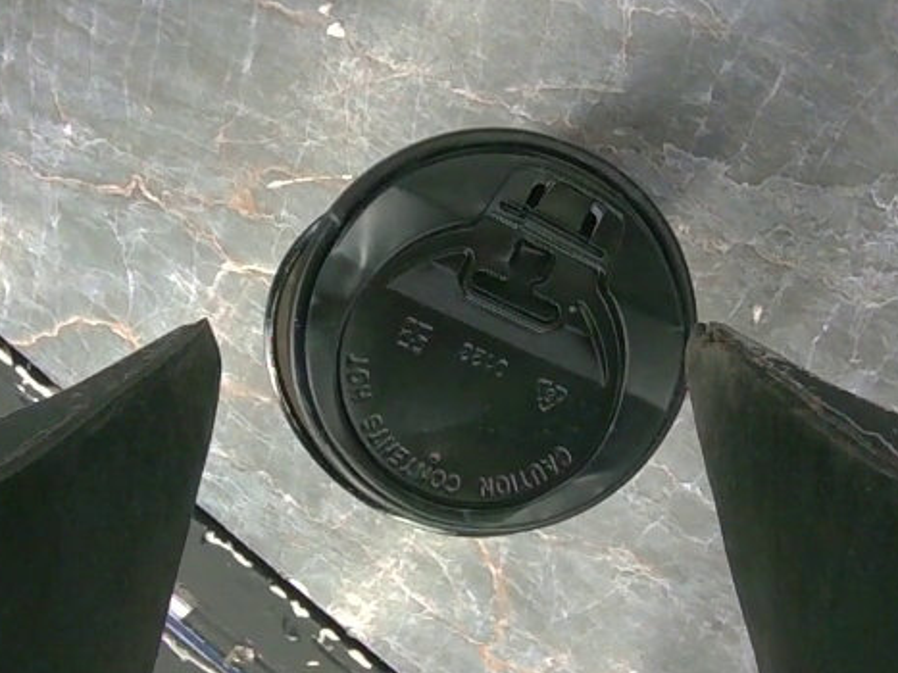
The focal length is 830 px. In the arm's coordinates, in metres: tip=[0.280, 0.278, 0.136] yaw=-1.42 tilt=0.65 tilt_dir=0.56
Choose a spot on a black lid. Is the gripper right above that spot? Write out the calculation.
Black lid: pixel (483, 306)
Spot straight below the gripper: (482, 299)
Offset right in the picture ≈ 0.000 m
Offset up in the picture ≈ -0.002 m
Picture right, in the arm's axes = (cos(yaw), sin(yaw)) = (cos(-1.42), sin(-1.42)) = (0.150, -0.989)
Picture up, in the arm's axes = (-sin(yaw), cos(yaw)) = (0.989, 0.150)
Move = offset right × picture right + offset up × picture up = 0.000 × (0.150, -0.989) + (-0.002) × (0.989, 0.150) = (-0.002, 0.000) m
Goal = tip + move = (0.280, 0.278) + (-0.002, 0.000) = (0.278, 0.278) m
Distance to move = √((-0.002)² + 0.000²) = 0.002 m
Lined up (within 0.02 m)? 0.002 < 0.02, so yes
